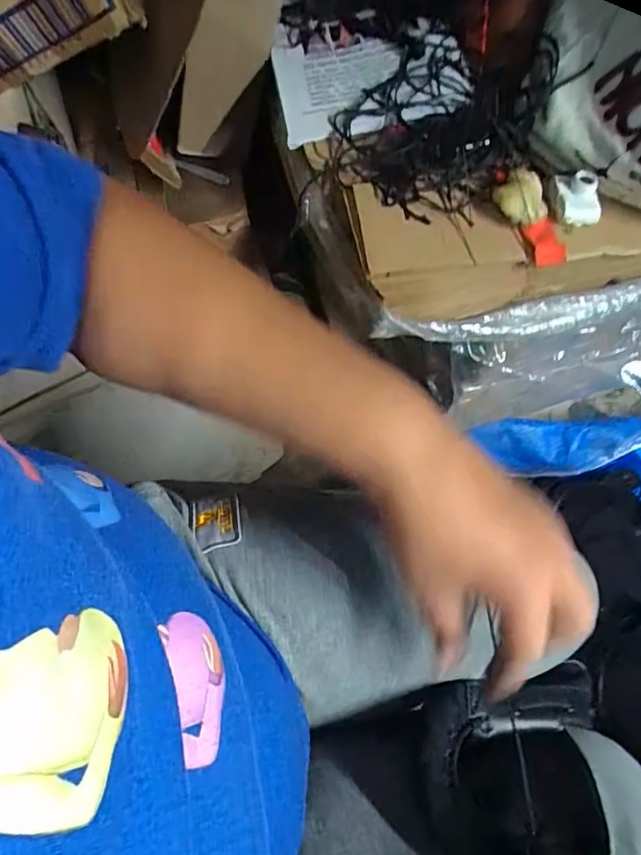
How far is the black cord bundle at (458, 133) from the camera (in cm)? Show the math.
Edge pixels: (331, 122), (534, 122)
Physical size: about 15.9 cm
Size in pixels = 534 - 331 = 203 px
Focal length: about 510 px
Distance from the camera = focal length * physical size / size in pixels = 510 * 15.9 / 203 = 39.9 cm
